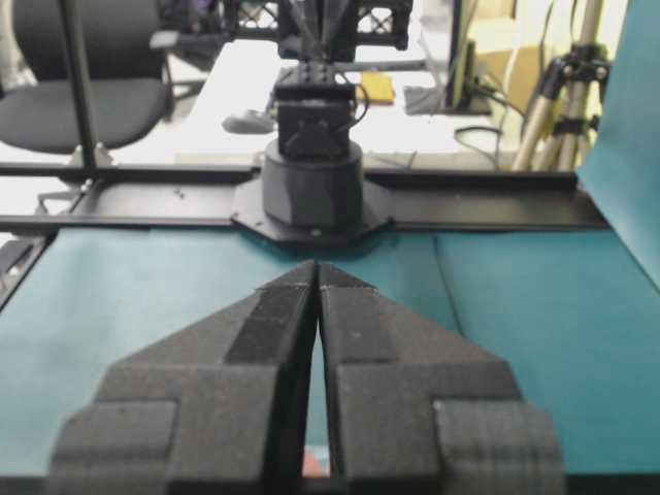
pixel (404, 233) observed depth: 81 cm
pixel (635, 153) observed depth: 75 cm
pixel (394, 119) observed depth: 146 cm
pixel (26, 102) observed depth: 214 cm
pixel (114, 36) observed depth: 217 cm
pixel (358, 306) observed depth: 12 cm
